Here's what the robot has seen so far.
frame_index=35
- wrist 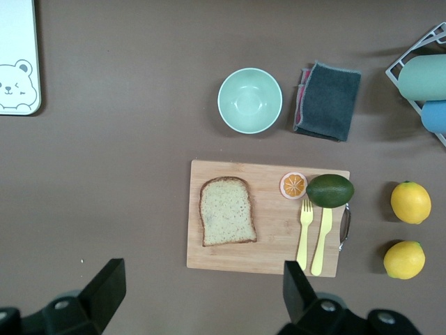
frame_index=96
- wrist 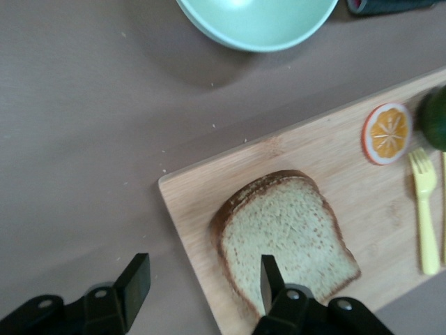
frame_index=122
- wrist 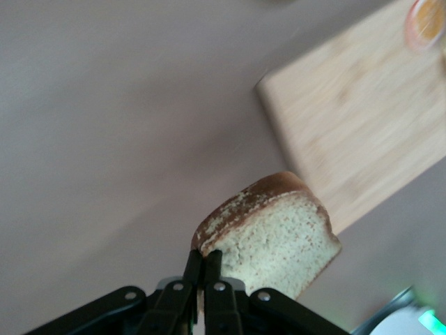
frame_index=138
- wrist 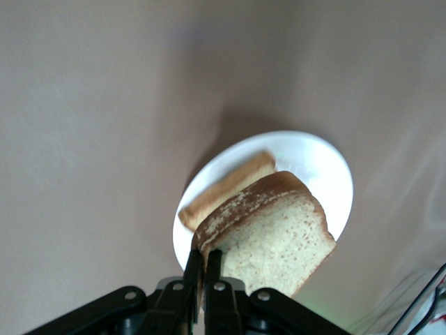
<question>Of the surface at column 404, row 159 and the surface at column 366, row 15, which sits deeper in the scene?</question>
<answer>Looks like the surface at column 404, row 159.</answer>
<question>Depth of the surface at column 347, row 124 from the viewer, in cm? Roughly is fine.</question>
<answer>32 centimetres from the camera.</answer>
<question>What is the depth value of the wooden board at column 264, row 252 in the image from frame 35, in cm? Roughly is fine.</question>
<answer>About 59 centimetres from the camera.</answer>
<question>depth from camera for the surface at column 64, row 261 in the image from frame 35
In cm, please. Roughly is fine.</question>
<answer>Its depth is about 61 centimetres.</answer>
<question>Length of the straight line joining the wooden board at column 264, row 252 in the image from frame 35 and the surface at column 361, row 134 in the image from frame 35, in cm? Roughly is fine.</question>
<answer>Looks like 32 centimetres.</answer>
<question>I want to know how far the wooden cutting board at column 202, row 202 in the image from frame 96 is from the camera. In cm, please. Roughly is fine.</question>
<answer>It's about 22 centimetres away.</answer>
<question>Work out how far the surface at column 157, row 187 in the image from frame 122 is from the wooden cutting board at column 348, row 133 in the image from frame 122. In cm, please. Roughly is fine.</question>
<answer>roughly 23 centimetres</answer>
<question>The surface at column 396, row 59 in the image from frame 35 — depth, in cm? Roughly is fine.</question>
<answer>Looks like 54 centimetres.</answer>
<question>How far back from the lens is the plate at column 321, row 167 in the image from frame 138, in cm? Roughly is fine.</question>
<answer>Depth: 31 centimetres.</answer>
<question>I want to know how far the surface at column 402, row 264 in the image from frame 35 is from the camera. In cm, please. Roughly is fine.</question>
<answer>About 54 centimetres from the camera.</answer>
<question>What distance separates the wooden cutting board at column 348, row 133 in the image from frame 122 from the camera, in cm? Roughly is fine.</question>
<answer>About 33 centimetres.</answer>
